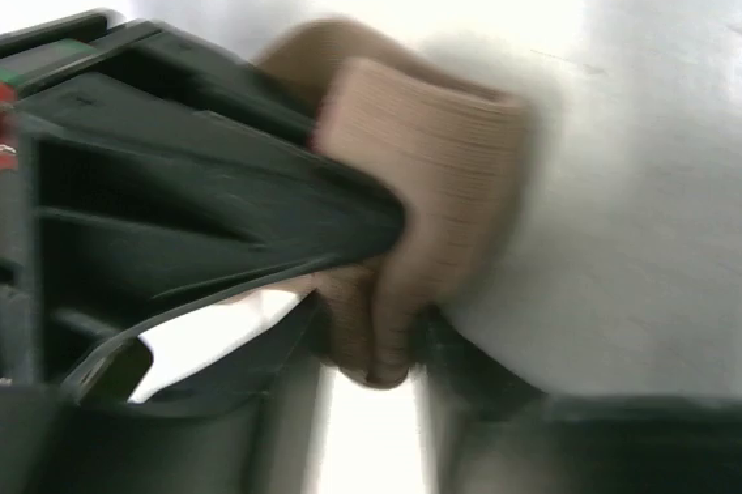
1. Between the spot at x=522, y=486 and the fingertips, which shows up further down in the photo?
the spot at x=522, y=486
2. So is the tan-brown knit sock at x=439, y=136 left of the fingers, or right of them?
right
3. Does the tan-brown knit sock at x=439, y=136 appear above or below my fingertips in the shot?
above
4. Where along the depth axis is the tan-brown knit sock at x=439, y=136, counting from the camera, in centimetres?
10.5
